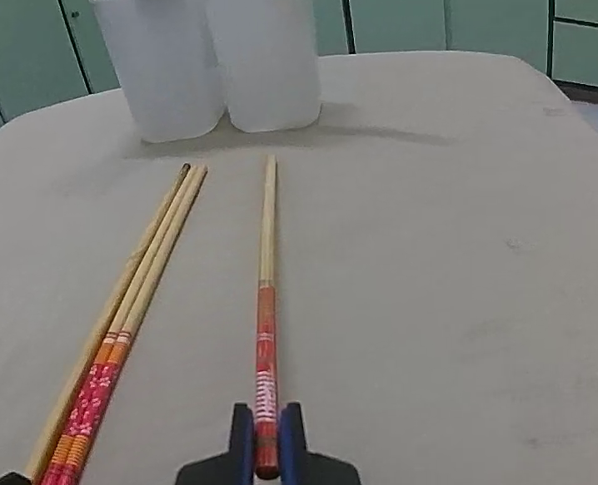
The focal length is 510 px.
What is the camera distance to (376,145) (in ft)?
1.07

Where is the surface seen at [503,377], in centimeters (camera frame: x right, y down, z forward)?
(7.6, 4.8, 17.3)

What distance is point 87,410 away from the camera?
17.7cm

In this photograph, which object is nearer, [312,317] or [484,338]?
[484,338]

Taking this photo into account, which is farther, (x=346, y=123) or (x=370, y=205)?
(x=346, y=123)

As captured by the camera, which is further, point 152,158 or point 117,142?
point 117,142

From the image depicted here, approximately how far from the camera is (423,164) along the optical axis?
0.30 m

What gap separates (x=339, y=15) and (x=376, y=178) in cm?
169.2

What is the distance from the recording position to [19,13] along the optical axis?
1460mm

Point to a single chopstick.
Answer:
(266, 284)

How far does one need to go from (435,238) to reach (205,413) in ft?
0.45

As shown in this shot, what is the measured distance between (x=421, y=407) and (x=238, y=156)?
0.22 meters

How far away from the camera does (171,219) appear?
280 mm

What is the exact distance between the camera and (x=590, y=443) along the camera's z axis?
144mm

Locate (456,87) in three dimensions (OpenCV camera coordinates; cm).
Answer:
(13.0, -12.9, 39.4)

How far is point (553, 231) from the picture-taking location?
23.5 centimetres

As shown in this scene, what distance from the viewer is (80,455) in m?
0.16
